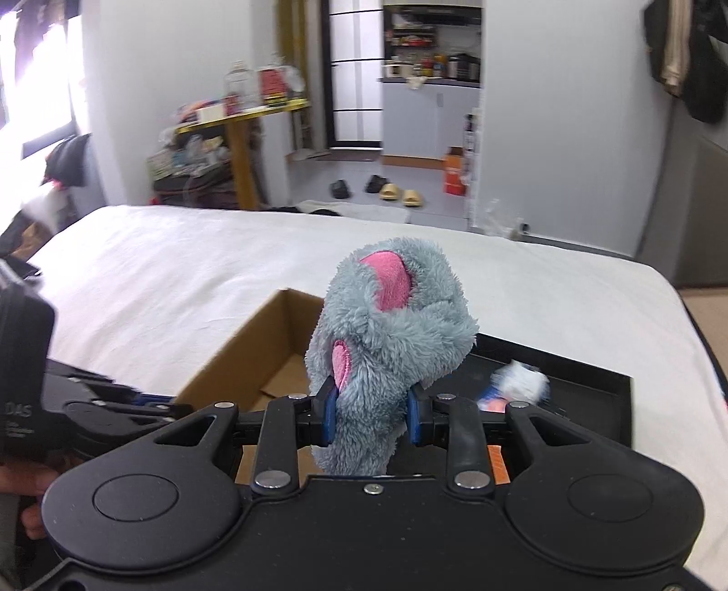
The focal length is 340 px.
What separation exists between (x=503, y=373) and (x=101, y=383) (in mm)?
364

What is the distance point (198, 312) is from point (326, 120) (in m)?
3.08

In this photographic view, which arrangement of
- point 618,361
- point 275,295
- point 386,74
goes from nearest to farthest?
point 275,295 < point 618,361 < point 386,74

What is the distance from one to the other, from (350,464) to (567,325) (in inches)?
17.68

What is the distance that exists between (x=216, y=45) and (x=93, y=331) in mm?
1614

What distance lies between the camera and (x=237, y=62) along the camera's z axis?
1047 millimetres

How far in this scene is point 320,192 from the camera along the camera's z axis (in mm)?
2188

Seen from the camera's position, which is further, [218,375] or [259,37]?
[259,37]

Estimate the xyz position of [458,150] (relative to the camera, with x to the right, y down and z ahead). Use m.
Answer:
(0.558, -0.991, 2.035)

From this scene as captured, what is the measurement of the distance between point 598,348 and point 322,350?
0.44m

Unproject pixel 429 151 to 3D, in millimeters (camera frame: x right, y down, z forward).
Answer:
(454, -1208, 2541)

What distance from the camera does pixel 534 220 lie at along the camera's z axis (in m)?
1.48

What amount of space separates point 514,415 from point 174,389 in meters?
0.42

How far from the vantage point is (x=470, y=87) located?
2113 mm

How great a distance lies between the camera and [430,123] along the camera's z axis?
2.38m

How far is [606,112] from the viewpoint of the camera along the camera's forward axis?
41.55 inches

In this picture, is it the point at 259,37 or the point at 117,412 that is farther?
the point at 259,37

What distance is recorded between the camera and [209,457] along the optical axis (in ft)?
0.20

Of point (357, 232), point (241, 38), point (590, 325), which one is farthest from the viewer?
point (241, 38)

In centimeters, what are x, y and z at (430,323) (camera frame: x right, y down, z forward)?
(2.1, 0.8, 12.5)

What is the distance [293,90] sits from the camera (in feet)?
3.26

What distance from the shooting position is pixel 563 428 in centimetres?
7.3

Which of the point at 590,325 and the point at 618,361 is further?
the point at 590,325
